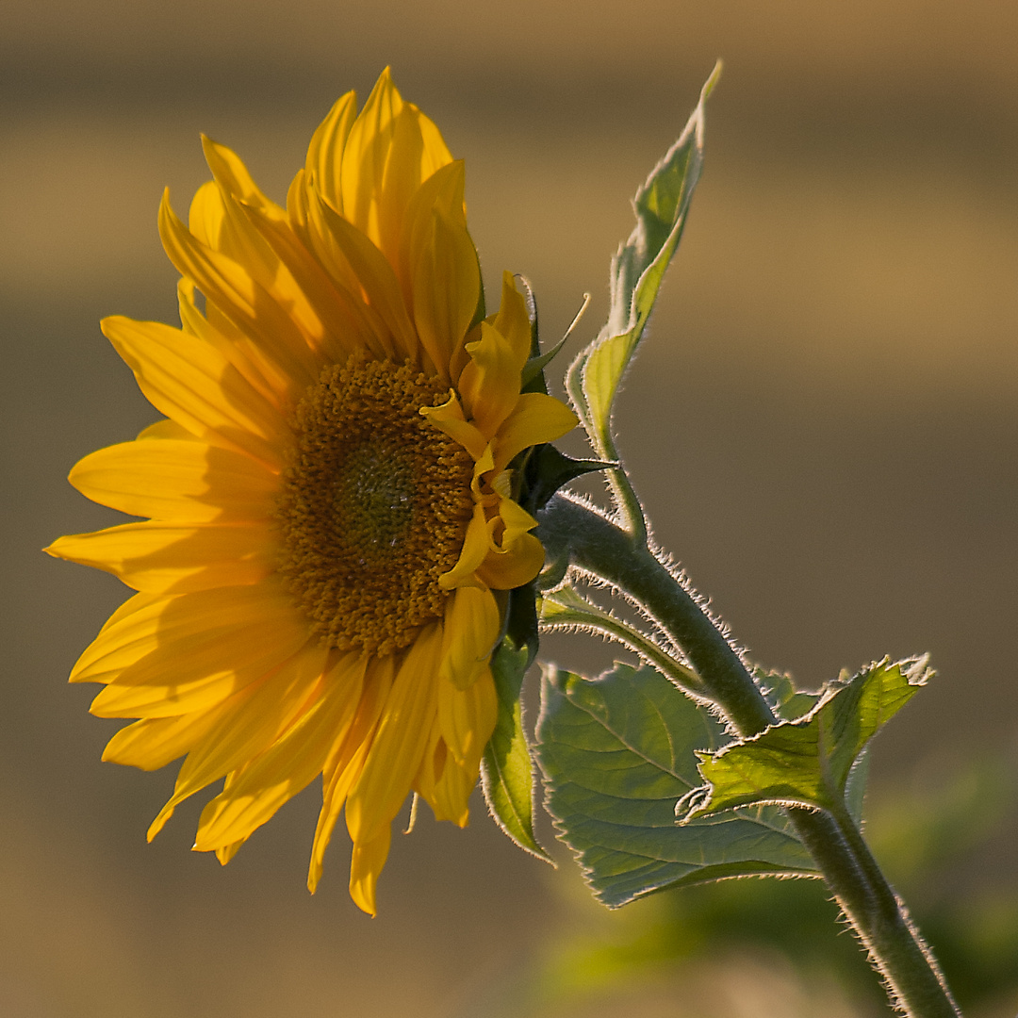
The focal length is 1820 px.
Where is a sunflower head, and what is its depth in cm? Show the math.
Position in the image: (321, 492)
Endpoints: (309, 882), (383, 76)
Size in the image = sqrt((383 - 309)^2 + (882 - 76)^2) = 809 px
Actual size ≈ 16.5 cm
Depth = focal length * actual size / size in the image = 1820 * 16.5 / 809 = 37.1 cm
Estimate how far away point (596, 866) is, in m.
0.363
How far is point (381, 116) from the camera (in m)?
0.352
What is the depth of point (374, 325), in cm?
37.5
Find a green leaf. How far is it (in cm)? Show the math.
Position in the image: (639, 277)
Endpoints: (587, 433), (719, 63)
Size in the image = sqrt((719 - 587)^2 + (433 - 63)^2) = 393 px
Actual size ≈ 7.4 cm
Depth = focal length * actual size / size in the image = 1820 * 7.4 / 393 = 34.3 cm
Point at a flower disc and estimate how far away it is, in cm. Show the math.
Position in the image: (372, 506)
Endpoints: (369, 648), (374, 361)
Size in the image = sqrt((374 - 369)^2 + (648 - 361)^2) = 287 px
Actual size ≈ 6.1 cm
Depth = focal length * actual size / size in the image = 1820 * 6.1 / 287 = 38.7 cm
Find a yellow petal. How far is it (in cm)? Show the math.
Position in the image: (348, 759)
Endpoints: (307, 889), (389, 654)
Size in the image = sqrt((389 - 307)^2 + (889 - 654)^2) = 249 px
Actual size ≈ 5.0 cm
Depth = focal length * actual size / size in the image = 1820 * 5.0 / 249 = 36.5 cm
